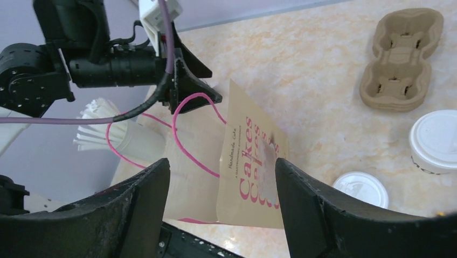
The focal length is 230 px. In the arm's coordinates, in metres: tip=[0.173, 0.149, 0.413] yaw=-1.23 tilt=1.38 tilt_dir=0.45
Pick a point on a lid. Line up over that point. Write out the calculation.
Lid: at (357, 184)
Spot straight below the gripper: (322, 224)
Error right in the image ≈ 0.079 m
Error up in the image ≈ 0.062 m
Image right, in the arm's axes = (cos(yaw), sin(yaw)) = (cos(-1.23), sin(-1.23)) = (0.334, -0.942)
Image up, in the arm's axes = (-sin(yaw), cos(yaw)) = (0.942, 0.334)
Move = error right × image right + error up × image up = 0.079 × (0.334, -0.942) + 0.062 × (0.942, 0.334) = (0.085, -0.054) m
New position = tip + move = (0.173, 0.149) + (0.085, -0.054) = (0.258, 0.095) m
Length of the move = √(0.085² + (-0.054)²) = 0.101 m
Lined up before the move (within 0.02 m)? 0.101 ≥ 0.02, so no
